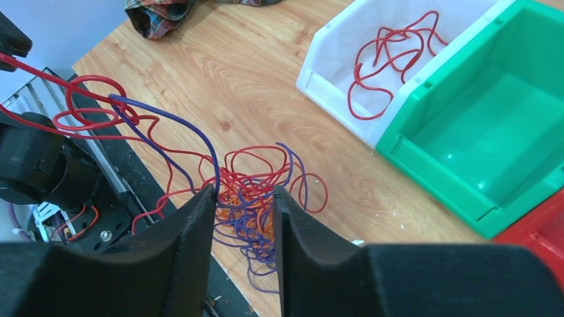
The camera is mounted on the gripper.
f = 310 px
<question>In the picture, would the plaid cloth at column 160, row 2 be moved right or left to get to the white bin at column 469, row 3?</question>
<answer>right</answer>
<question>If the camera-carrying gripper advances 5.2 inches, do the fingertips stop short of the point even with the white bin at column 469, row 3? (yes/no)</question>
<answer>yes</answer>
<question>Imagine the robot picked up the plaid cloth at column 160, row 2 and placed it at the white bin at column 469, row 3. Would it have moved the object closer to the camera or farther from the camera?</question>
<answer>closer</answer>
